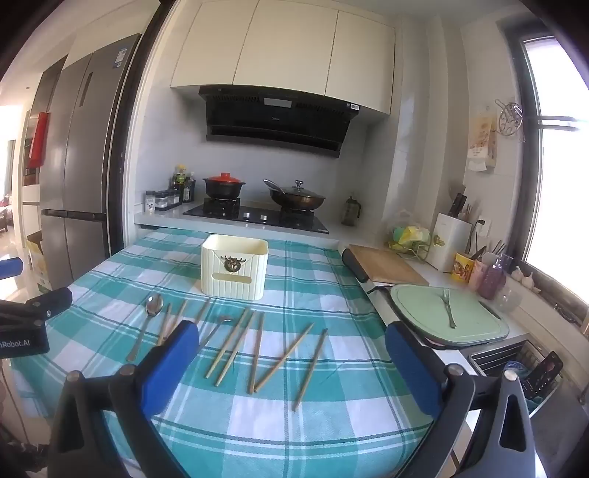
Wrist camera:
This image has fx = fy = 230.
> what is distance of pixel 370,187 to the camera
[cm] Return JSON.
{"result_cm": 125.7}
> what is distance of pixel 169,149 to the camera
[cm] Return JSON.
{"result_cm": 116.2}
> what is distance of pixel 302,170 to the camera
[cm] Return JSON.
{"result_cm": 146.7}
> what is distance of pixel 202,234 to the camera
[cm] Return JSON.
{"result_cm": 96.8}
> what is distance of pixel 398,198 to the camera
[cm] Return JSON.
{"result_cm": 105.6}
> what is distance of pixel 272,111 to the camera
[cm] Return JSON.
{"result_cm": 114.9}
